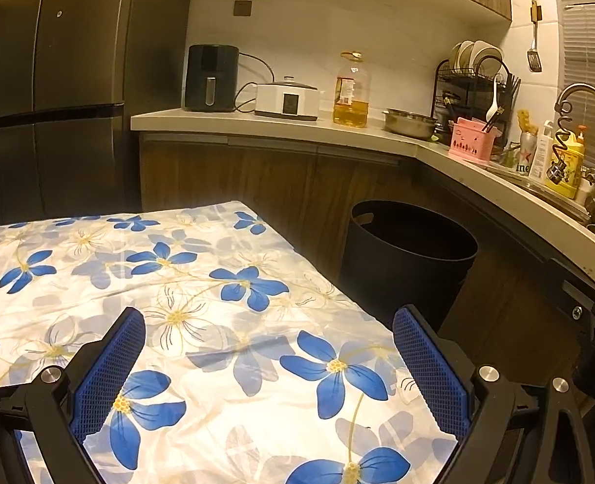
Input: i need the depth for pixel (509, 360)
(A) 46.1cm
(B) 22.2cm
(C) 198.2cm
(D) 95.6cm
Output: (A)
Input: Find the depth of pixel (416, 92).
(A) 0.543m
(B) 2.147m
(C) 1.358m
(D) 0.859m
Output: (C)
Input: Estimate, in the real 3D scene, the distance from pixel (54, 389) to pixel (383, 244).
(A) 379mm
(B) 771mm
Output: (A)
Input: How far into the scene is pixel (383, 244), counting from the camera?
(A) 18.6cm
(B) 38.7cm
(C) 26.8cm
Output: (B)
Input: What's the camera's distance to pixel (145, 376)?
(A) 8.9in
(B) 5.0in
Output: (A)
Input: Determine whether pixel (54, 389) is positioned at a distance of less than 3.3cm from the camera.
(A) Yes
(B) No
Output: (B)
